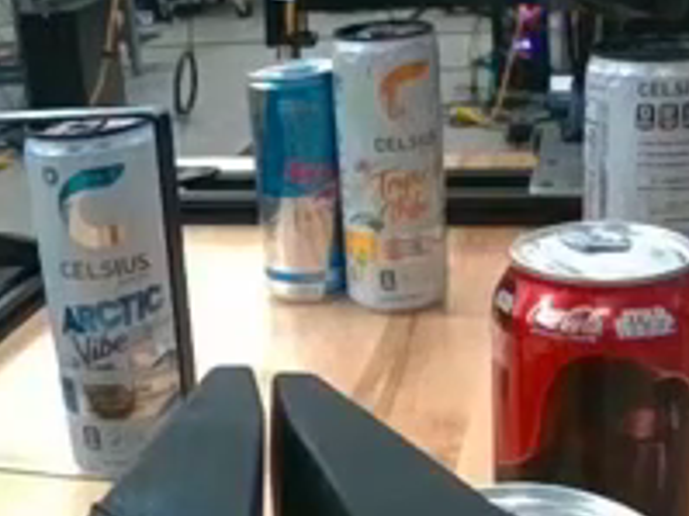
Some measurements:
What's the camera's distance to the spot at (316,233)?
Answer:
It's roughly 0.64 metres from the lens.
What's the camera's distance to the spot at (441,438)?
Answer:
It's roughly 0.51 metres from the lens.
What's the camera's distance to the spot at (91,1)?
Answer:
It's roughly 4.77 metres from the lens.
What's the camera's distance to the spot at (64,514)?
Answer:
It's roughly 0.38 metres from the lens.
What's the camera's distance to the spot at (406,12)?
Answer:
It's roughly 1.18 metres from the lens.
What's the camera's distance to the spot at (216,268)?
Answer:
It's roughly 0.72 metres from the lens.
